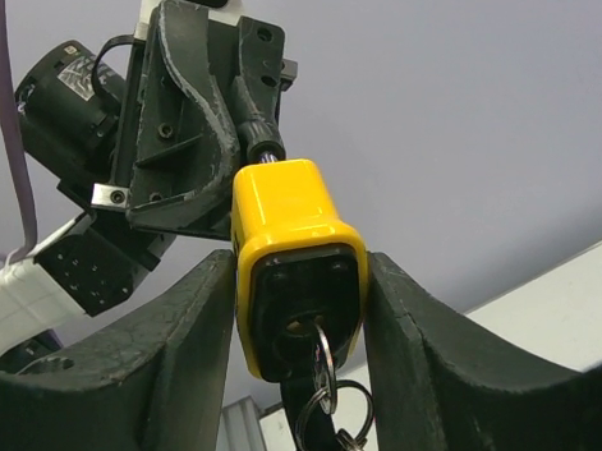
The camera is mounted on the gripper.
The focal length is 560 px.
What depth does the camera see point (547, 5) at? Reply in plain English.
Around 0.745 m.
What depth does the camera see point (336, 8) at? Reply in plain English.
Around 0.675 m.
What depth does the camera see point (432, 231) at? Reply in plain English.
Around 0.840 m.
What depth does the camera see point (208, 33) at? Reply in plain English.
Around 0.242 m.
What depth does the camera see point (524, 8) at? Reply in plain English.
Around 0.738 m.
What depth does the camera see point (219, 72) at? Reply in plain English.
Around 0.233 m.
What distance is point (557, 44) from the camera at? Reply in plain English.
Roughly 0.772 m from the viewpoint.
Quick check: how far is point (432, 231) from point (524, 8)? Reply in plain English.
Estimated: 0.341 m.
